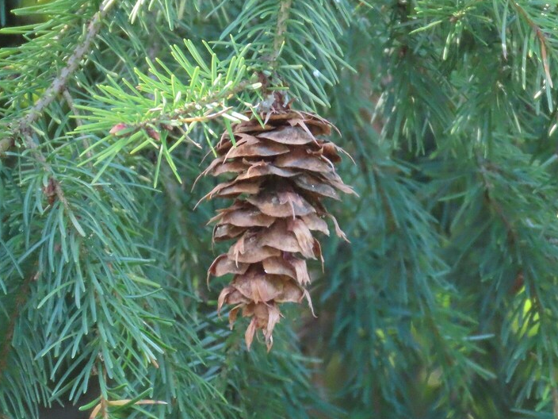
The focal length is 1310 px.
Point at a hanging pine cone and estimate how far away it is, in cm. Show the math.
Position in the image: (273, 210)
Edges: (249, 347), (288, 105)
Size in the image = √((288 − 249)² + (347 − 105)²) = 245 px
Actual size ≈ 7.1 cm
Depth = focal length × actual size ÷ size in the image = 1310 × 7.1 ÷ 245 = 38.0 cm
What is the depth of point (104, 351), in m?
0.386
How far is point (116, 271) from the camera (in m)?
0.407
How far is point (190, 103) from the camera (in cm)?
36.0
